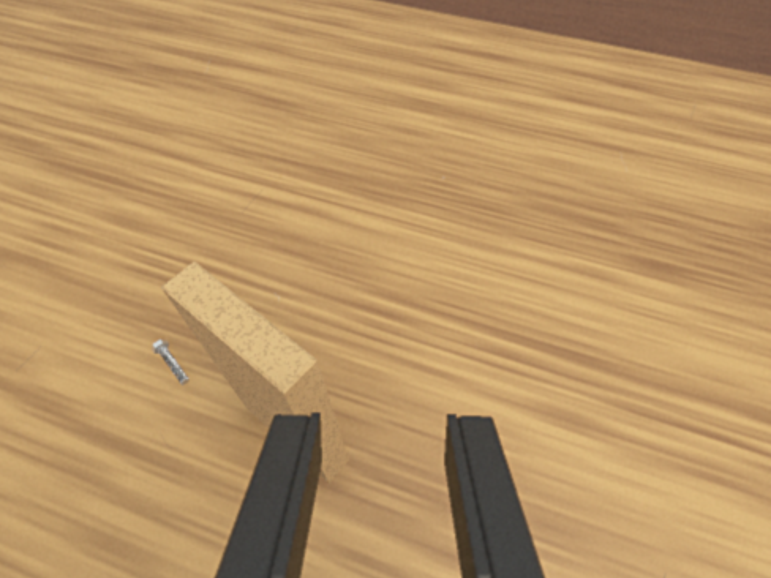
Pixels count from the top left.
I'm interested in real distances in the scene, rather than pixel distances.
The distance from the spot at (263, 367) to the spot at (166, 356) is 123 mm.
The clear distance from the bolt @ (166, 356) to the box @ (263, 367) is 29 mm.
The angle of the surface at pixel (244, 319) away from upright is 90 deg.
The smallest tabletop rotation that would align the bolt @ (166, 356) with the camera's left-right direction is 49 deg.
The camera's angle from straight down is 33 deg.
